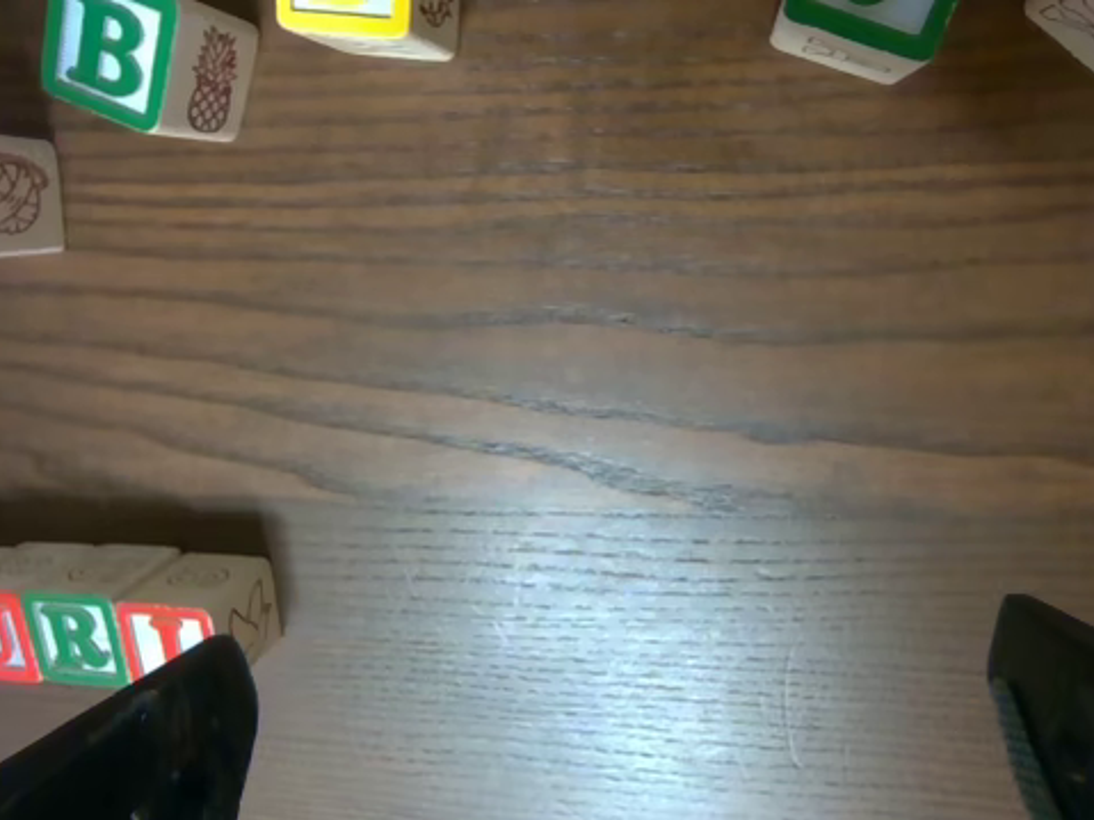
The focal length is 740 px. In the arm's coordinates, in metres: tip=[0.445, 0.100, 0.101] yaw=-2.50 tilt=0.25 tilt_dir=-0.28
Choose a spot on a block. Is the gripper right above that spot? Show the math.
Block: pixel (145, 58)
Spot straight below the gripper: (662, 446)
Error right in the image ≈ -0.114 m
Error up in the image ≈ 0.094 m
Image right, in the arm's axes = (cos(yaw), sin(yaw)) = (cos(-2.50), sin(-2.50)) = (-0.801, -0.598)
Image up, in the arm's axes = (-sin(yaw), cos(yaw)) = (0.598, -0.801)
Move = error right · image right + error up · image up = -0.114 · (-0.801, -0.598) + 0.094 · (0.598, -0.801) = (0.148, -0.007) m
New position = tip + move = (0.445, 0.100) + (0.148, -0.007) = (0.593, 0.093) m
Distance to move = √(0.148² + (-0.007)²) = 0.148 m
Lined up (within 0.02 m)? 0.148 ≥ 0.02, so no
